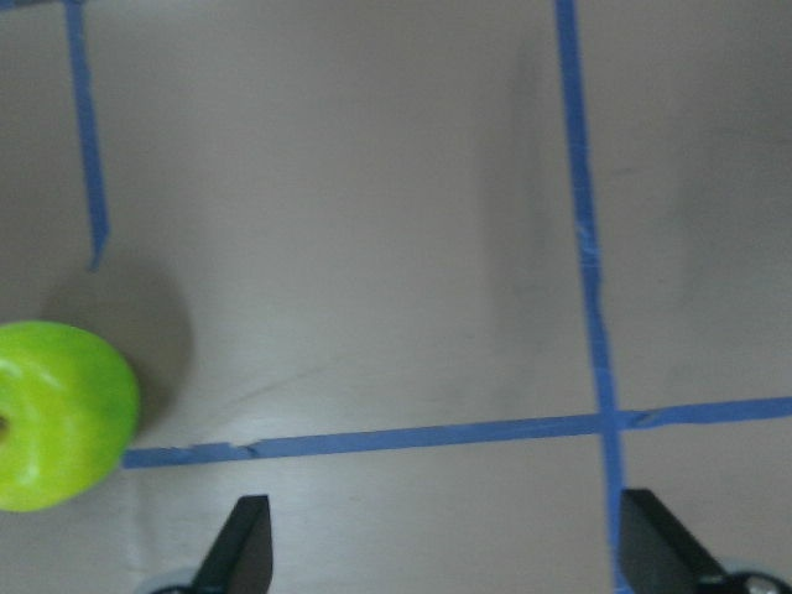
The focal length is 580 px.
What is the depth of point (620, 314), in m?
0.276
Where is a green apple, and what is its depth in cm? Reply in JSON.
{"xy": [69, 401], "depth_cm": 24.0}
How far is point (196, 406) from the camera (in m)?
0.293
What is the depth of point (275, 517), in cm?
29.3
